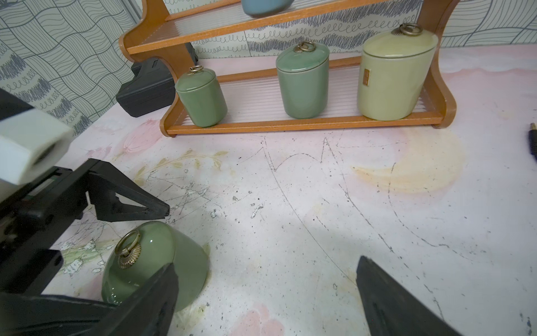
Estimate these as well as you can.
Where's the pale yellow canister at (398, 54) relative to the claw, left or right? Right
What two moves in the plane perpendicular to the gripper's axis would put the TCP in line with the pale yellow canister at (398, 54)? Right: 0.150 m, up: 0.097 m
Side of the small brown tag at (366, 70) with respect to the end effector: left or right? Right
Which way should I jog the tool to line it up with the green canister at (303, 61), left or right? Right
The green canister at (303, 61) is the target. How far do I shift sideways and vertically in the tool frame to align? Right: 0.050 m, up: 0.090 m
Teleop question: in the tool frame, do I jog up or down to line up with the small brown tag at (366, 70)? Up
